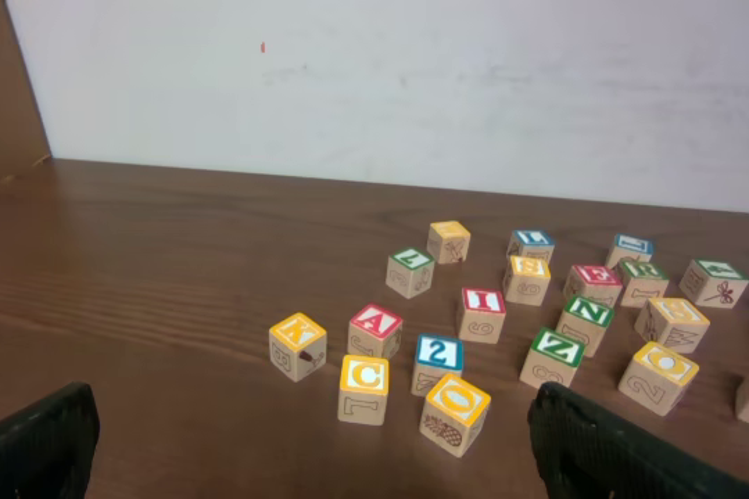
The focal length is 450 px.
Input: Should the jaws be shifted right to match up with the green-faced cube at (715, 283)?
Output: Yep.
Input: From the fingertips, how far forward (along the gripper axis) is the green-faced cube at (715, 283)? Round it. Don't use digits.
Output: Twenty-six centimetres.
